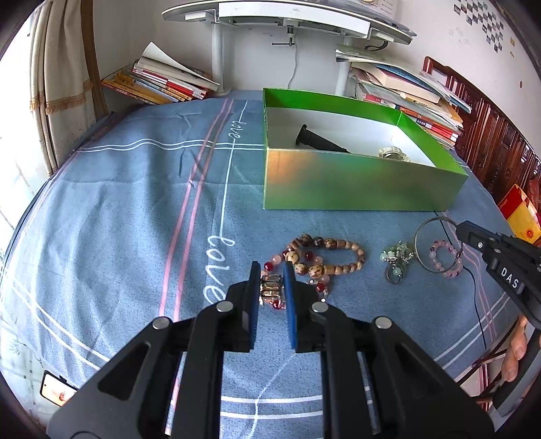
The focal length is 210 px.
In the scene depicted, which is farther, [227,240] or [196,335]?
[227,240]

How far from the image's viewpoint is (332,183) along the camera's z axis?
0.631ft

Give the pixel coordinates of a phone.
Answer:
(56,391)

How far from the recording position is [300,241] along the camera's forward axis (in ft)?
0.60

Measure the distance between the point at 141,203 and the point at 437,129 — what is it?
65.1 cm

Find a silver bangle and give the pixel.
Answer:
(436,243)

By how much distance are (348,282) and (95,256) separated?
0.848 feet

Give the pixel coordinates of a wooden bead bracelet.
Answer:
(338, 256)

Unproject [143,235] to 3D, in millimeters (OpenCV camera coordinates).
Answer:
(-131, 22, 186)

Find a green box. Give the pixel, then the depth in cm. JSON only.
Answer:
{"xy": [355, 186], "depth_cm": 19.6}

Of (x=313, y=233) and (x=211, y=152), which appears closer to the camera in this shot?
(x=313, y=233)

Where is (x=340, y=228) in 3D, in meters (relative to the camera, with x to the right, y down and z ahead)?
(0.074, 0.015, 0.210)

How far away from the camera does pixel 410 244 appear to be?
20.0 cm

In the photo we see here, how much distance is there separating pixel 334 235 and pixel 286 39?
1.869 ft

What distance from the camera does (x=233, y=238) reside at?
0.19 m

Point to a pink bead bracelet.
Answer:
(446, 258)

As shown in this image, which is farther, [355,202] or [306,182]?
[355,202]

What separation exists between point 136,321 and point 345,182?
228mm

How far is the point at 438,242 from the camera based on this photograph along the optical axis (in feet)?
0.65

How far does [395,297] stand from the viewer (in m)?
0.16

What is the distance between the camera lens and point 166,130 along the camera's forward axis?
0.34 meters

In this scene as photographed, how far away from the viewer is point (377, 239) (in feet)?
0.67
